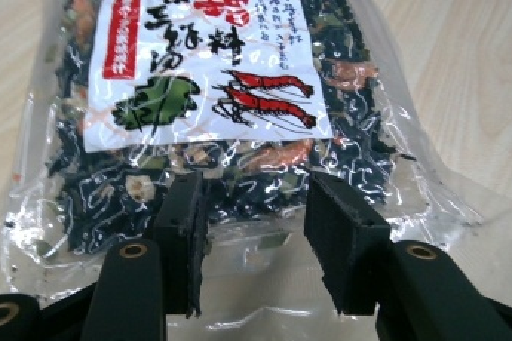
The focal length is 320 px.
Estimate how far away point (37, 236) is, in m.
0.119
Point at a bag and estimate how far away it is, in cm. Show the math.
Position in the image: (211, 111)
Edges: (17, 156), (408, 104)
Size in the image = √((408 - 17)² + (156 - 104)²) = 394 px
True size ≈ 17.6 cm
Distance from the camera = focal length · true size / size in the image = 320 · 17.6 / 394 = 14.3 cm
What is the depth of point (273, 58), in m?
0.147
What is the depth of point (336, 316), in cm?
11.4
